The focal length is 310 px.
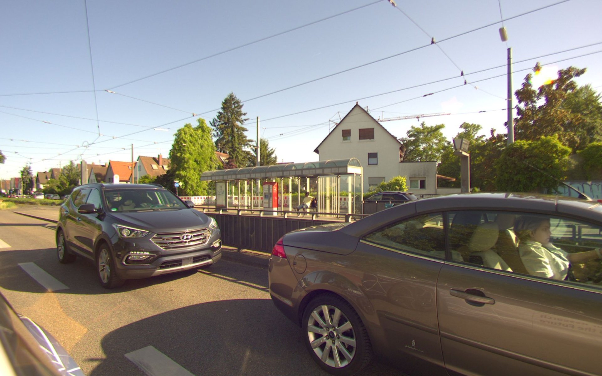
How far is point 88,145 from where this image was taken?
934 inches

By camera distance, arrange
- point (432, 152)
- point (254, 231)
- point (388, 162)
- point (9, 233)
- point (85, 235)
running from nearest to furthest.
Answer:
point (85, 235) < point (254, 231) < point (9, 233) < point (388, 162) < point (432, 152)

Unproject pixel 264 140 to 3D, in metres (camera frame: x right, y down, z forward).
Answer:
(-6.63, -9.42, 64.93)

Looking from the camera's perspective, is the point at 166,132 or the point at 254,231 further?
the point at 166,132

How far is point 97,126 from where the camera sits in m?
17.6

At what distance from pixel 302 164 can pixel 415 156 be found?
143 ft

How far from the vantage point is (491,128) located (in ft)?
81.4

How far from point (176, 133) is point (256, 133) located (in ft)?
49.5

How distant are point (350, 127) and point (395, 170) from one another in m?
7.01

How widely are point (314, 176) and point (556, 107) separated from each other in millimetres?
19001

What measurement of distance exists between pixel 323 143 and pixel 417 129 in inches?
1055

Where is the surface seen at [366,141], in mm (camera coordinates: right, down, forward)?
(8026, -5041, 35979)

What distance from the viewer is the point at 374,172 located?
35.6 metres

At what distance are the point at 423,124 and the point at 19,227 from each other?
178 ft

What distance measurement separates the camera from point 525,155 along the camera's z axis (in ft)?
62.8

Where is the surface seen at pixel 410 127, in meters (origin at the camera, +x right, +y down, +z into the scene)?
(20.85, -10.53, 56.97)

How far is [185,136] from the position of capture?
46.1m

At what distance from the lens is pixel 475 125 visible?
140ft

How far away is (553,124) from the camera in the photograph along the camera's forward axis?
2240 cm

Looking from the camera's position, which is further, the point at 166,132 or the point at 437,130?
the point at 437,130

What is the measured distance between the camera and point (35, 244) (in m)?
9.23

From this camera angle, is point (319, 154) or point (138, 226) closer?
point (138, 226)

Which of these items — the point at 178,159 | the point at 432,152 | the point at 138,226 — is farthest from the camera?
the point at 432,152
